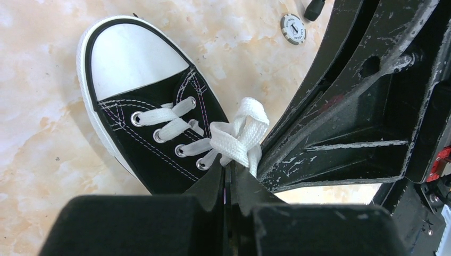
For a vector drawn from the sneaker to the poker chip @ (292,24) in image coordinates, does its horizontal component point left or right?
right
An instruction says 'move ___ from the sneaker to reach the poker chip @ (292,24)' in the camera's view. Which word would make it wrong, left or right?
left
